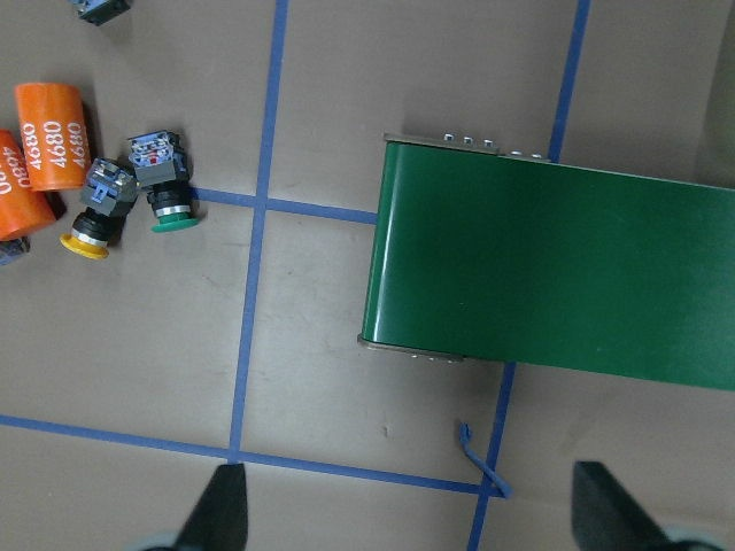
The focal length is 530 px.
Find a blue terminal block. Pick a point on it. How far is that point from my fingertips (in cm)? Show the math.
Where the fingertips would meet: at (411, 468), depth ≈ 16.0 cm
Blue terminal block: at (159, 160), depth ≈ 42.3 cm
Ahead = object depth − fingertip depth = 42.3 − 16.0 = 26.3 cm
Right of the fingertips ≈ -18.2 cm
Down from the fingertips ≈ -15.0 cm
Total distance = √(ahead² + right² + down²) = √(26.3² + (-18.2)² + (-15.0)²) = 35.3 cm
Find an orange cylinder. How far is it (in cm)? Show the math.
Position in the image: (49, 106)
Opposite edges: (46, 83), (61, 188)
Size in pixels = √((61 − 46)² + (188 − 83)²) = 106 px
Real size ≈ 8.0 cm
Depth = focal length × real size / size in pixels = 530 × 8.0 / 106 = 40.0 cm
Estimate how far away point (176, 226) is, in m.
0.43
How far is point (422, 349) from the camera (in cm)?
40.4
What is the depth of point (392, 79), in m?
0.44
